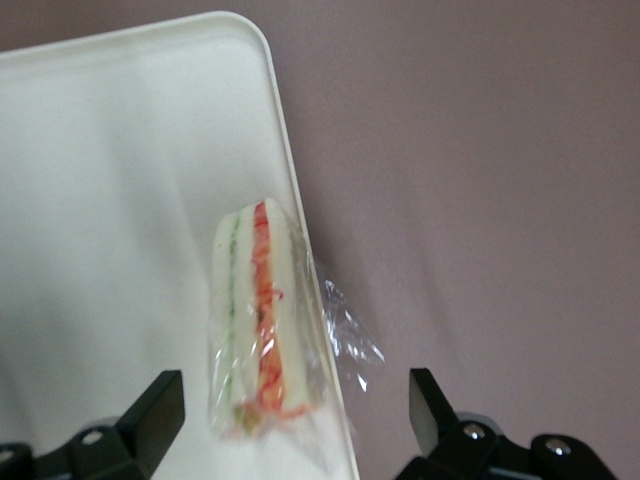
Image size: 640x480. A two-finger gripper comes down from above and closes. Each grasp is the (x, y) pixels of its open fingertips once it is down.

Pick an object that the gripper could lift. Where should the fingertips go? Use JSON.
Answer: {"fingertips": [[189, 316], [318, 290]]}

